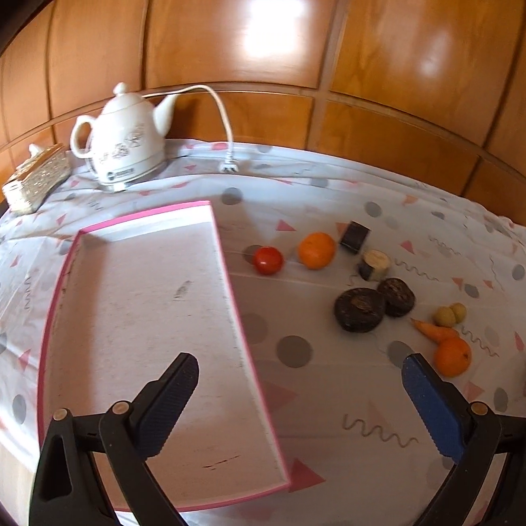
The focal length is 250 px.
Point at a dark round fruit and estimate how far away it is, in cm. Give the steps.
Location: (359, 309)
Edges: (334, 310), (384, 310)
Apparent span = 384 - 334 = 50 px
Actual span ~ 4.6 cm
Distance from the camera = focal length * actual span / apparent span = 250 * 4.6 / 50 = 23.0 cm
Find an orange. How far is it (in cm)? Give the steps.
Location: (317, 251)
Edges: (304, 265), (329, 235)
Apparent span = sqrt((329 - 304)**2 + (265 - 235)**2) = 39 px
Actual span ~ 4.0 cm
Distance from the camera = focal length * actual span / apparent span = 250 * 4.0 / 39 = 25.6 cm
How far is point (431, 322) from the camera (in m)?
0.247
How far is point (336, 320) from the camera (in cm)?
22.7
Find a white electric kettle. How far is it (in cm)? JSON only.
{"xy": [125, 147], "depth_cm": 28.2}
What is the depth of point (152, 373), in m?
0.159
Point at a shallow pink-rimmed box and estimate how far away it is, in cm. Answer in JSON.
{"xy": [143, 293], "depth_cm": 20.5}
